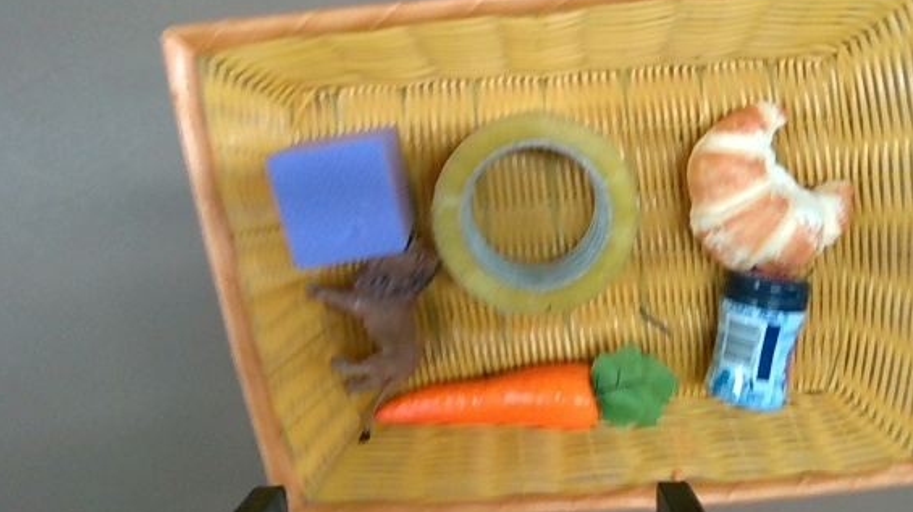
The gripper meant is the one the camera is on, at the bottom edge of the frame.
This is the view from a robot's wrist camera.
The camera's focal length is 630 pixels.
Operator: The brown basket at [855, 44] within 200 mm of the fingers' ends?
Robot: no
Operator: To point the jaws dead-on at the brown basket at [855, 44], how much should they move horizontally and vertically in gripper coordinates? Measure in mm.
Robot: right: 198 mm; up: 159 mm
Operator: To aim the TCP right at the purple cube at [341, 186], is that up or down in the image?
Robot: up
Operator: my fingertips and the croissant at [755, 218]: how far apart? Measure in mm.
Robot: 240 mm
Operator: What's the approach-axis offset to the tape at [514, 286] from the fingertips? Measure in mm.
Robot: 190 mm
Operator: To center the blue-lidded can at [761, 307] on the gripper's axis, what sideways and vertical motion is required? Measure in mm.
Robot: right: 152 mm; up: 14 mm
